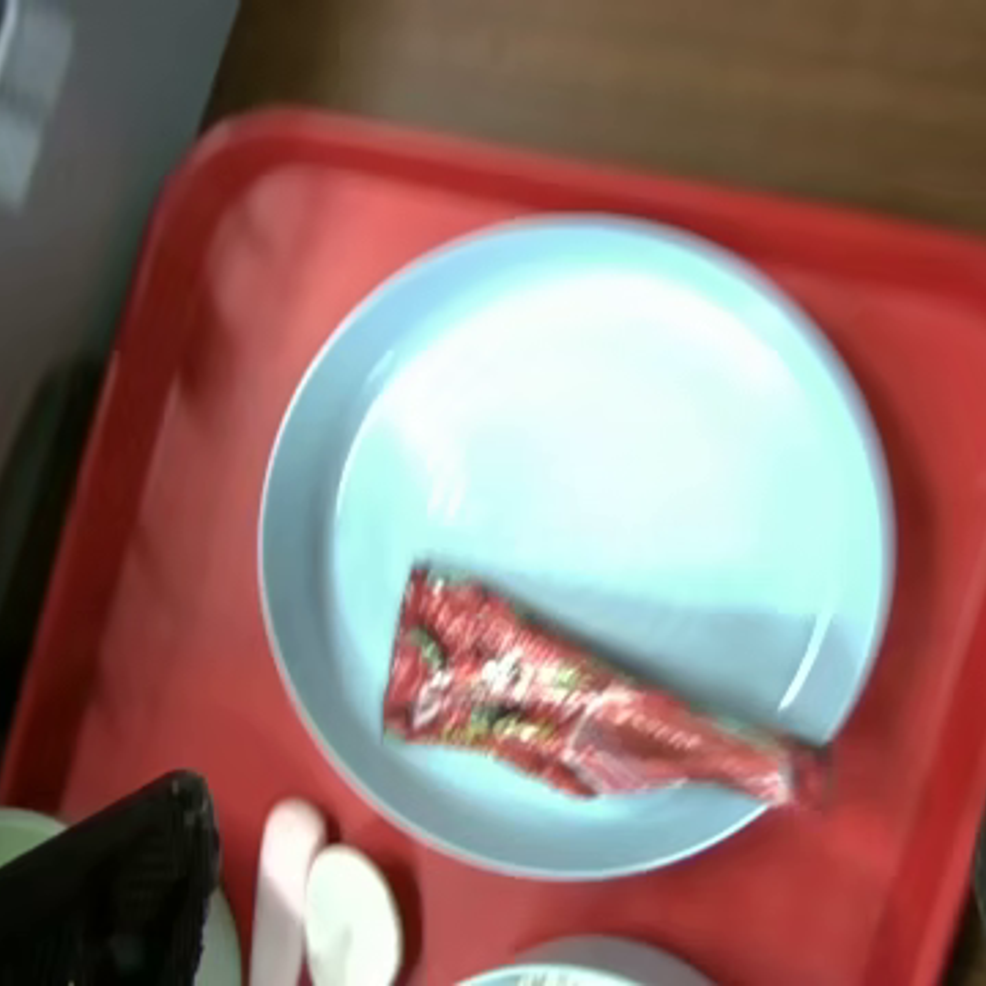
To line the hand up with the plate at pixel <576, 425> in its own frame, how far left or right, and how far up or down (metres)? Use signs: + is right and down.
(-0.006, 0.021)
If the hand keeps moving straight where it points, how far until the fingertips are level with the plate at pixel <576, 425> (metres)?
0.177
